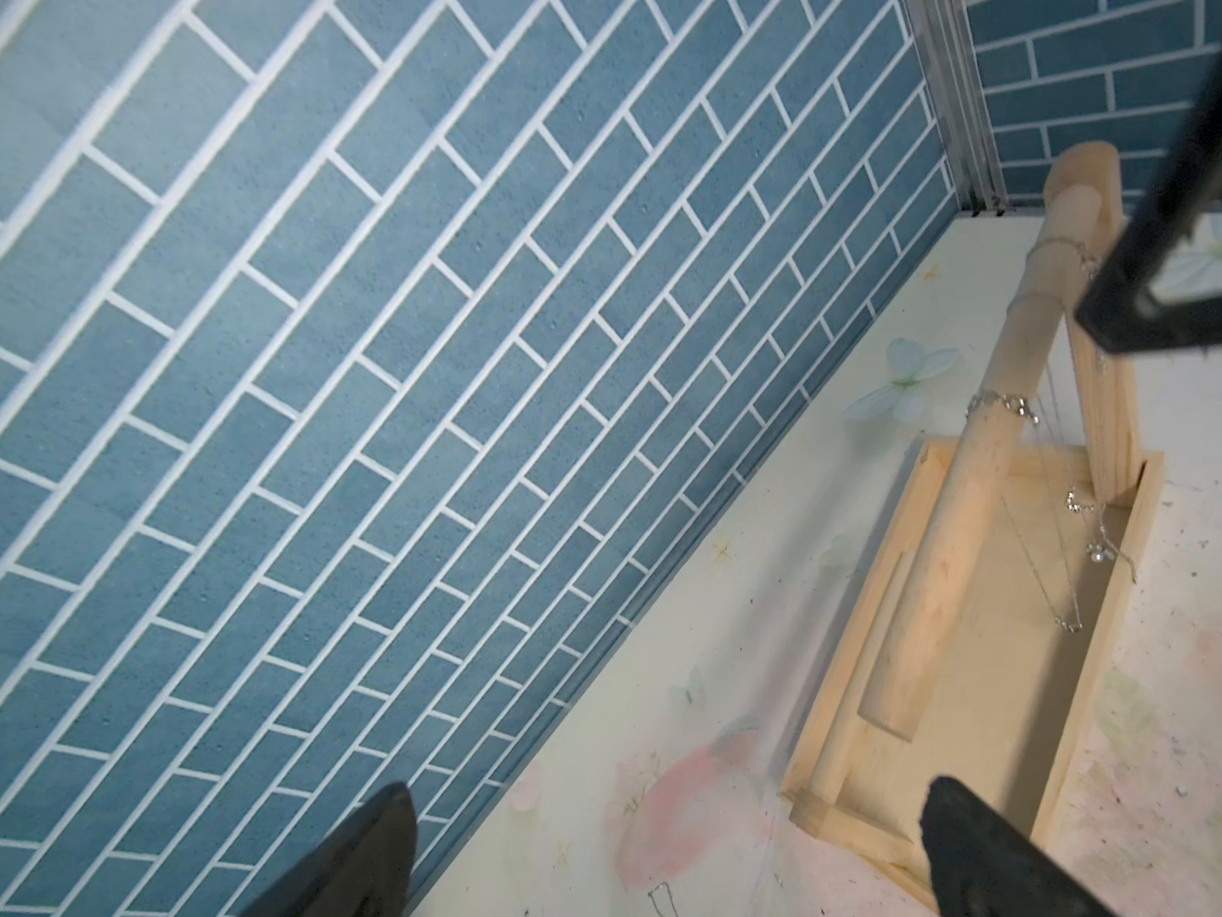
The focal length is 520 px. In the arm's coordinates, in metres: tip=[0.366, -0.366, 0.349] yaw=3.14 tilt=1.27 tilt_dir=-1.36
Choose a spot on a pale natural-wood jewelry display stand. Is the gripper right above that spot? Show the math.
Pale natural-wood jewelry display stand: pixel (984, 680)
Where the gripper would land: below the picture
Gap right in the picture: about 0.041 m
Gap up in the picture: about 0.124 m
Picture right, in the arm's axes = (cos(yaw), sin(yaw)) = (cos(3.14), sin(3.14)) = (-1.000, 0.002)
Picture up, in the arm's axes = (-sin(yaw), cos(yaw)) = (-0.002, -1.000)
Move = gap right * picture right + gap up * picture up = 0.041 * (-1.000, 0.002) + 0.124 * (-0.002, -1.000) = (-0.041, -0.124) m
Target = tip + move = (0.366, -0.366) + (-0.041, -0.124) = (0.325, -0.490) m
Distance to move = sqrt((-0.041)^2 + (-0.124)^2) = 0.131 m
Lined up (within 0.02 m)? 0.131 >= 0.02, so no
